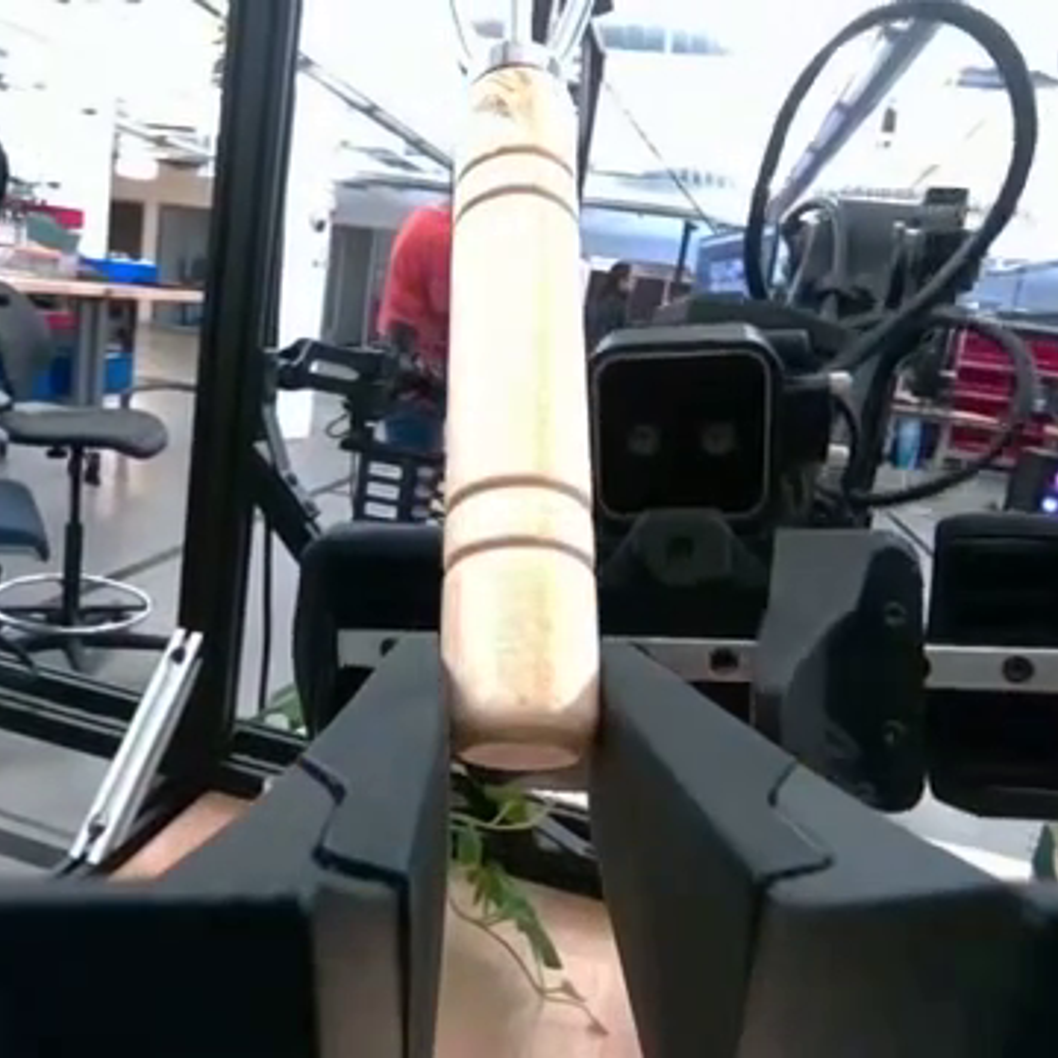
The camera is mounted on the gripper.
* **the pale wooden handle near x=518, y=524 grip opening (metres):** 0.016
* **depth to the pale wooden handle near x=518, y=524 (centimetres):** 10.2
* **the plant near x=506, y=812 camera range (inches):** 20.8
